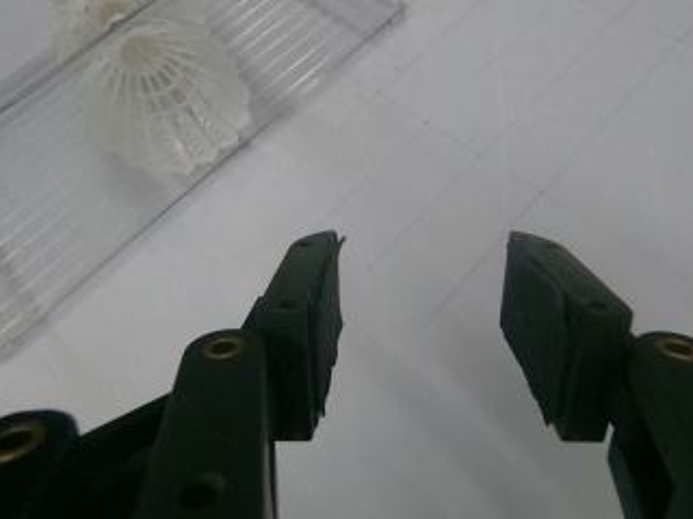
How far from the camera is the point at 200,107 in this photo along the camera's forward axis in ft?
0.779

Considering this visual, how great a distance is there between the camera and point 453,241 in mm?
180

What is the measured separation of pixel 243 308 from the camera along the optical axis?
188mm

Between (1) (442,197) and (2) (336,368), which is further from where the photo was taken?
(1) (442,197)

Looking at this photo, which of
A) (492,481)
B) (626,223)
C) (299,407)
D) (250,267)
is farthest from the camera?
(250,267)

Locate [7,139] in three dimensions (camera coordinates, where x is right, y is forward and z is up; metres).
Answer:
(-0.177, 0.261, 0.063)

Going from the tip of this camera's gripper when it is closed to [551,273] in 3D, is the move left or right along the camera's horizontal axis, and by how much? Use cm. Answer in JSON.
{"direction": "right", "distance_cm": 1.9}

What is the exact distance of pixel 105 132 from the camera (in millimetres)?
244

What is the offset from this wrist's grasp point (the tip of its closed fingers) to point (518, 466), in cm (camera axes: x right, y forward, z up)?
(3.6, 3.1, -5.8)

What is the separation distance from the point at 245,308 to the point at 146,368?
0.044m

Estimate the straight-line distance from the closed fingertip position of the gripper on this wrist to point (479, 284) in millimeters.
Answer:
67

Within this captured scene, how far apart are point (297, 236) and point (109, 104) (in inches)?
5.15

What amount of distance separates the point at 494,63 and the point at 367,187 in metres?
0.086

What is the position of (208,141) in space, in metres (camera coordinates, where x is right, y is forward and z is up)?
(-0.065, 0.229, 0.056)

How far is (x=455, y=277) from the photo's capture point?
0.569ft

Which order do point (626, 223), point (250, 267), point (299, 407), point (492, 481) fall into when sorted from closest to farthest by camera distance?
point (299, 407) < point (492, 481) < point (626, 223) < point (250, 267)

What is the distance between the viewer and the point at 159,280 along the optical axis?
20.3cm

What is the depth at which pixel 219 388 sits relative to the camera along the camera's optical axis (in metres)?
0.065

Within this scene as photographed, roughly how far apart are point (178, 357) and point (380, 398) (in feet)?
0.262

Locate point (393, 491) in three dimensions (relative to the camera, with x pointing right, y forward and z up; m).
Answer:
(0.015, 0.148, -0.074)

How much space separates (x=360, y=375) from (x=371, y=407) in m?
0.012

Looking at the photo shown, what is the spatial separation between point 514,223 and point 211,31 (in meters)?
0.197

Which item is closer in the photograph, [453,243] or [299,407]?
[299,407]

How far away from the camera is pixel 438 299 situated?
0.563 feet

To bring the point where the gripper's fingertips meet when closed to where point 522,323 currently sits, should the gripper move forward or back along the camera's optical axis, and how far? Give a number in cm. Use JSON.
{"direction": "back", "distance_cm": 1.9}

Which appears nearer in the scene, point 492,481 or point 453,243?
point 492,481

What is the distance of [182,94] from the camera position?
0.801ft
